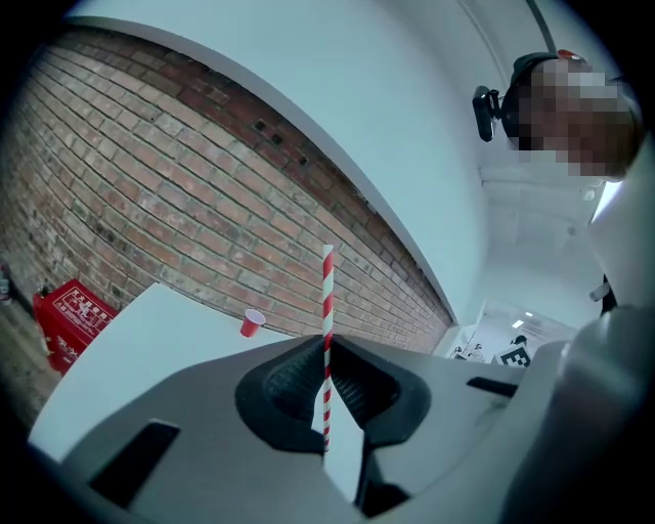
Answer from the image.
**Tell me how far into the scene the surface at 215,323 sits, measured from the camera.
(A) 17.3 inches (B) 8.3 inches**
(A)

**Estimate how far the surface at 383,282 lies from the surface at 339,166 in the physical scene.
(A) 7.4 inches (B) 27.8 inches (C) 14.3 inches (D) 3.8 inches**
(B)

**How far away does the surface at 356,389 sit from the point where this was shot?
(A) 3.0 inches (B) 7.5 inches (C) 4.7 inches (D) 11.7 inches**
(A)

